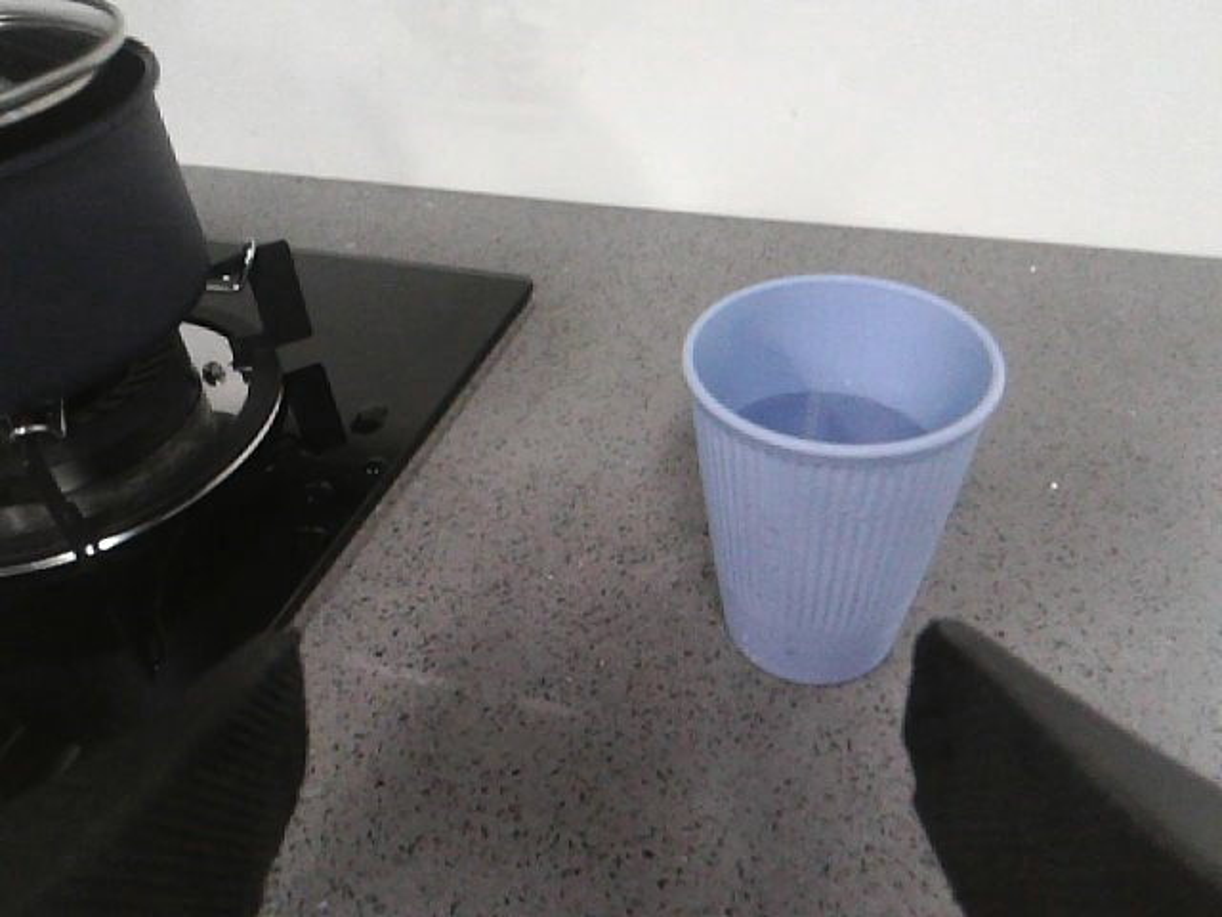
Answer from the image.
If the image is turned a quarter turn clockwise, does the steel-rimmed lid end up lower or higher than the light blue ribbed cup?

Higher

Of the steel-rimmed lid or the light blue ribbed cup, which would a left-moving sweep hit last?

The steel-rimmed lid

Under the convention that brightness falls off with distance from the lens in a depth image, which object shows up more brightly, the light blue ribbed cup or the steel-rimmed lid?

The light blue ribbed cup

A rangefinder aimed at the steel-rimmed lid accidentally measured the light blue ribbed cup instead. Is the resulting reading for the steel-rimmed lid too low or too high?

Too low

